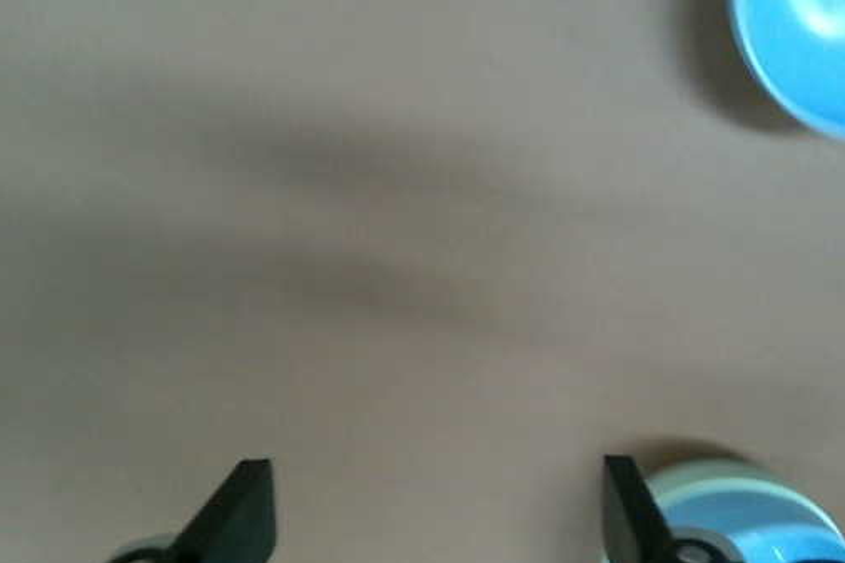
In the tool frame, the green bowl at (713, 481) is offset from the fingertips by thirteen centimetres to the right, eight centimetres down and seventeen centimetres forward.
